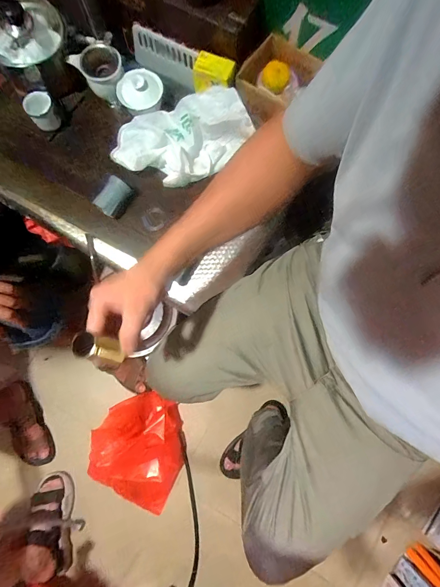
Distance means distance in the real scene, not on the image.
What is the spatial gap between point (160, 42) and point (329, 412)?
2.428ft

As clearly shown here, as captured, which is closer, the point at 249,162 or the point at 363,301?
the point at 363,301

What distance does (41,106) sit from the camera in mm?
622

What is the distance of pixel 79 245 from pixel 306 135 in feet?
1.663

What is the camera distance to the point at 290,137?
0.385 meters

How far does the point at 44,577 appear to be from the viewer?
88.6cm

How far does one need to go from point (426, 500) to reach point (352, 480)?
73.7cm

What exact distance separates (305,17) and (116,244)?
50.4 cm

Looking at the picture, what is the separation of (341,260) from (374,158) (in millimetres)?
123

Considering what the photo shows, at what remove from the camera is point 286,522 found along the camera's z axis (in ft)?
1.754

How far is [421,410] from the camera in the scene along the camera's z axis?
291 mm

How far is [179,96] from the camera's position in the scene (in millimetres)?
677

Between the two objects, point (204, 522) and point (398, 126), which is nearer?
point (398, 126)

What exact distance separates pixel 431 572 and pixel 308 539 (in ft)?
2.233

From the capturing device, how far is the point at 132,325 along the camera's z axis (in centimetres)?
38.3

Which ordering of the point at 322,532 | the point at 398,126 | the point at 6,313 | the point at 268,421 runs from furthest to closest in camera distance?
the point at 268,421, the point at 6,313, the point at 322,532, the point at 398,126

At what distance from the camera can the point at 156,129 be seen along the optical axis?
59.6cm

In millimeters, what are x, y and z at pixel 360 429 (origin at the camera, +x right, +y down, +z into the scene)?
(228, 222, 534)

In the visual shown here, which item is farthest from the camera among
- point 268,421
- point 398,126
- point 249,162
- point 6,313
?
point 268,421

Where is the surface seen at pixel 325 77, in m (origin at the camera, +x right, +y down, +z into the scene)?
(0.106, -0.217, 0.329)

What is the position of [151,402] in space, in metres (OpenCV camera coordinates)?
(-0.214, 0.339, 1.019)

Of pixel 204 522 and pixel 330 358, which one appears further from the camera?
pixel 204 522

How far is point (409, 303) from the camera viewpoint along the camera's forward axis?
0.936ft
